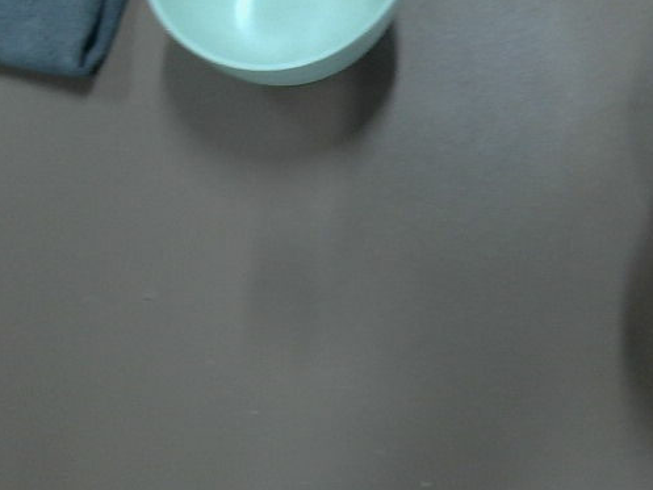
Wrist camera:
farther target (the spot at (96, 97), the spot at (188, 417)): The spot at (96, 97)
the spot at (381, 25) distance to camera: 0.297 m
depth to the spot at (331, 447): 0.297 m
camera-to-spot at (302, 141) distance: 0.335 m
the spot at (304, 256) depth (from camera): 0.321 m
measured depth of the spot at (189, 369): 0.317 m
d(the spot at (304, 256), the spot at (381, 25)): 0.121 m
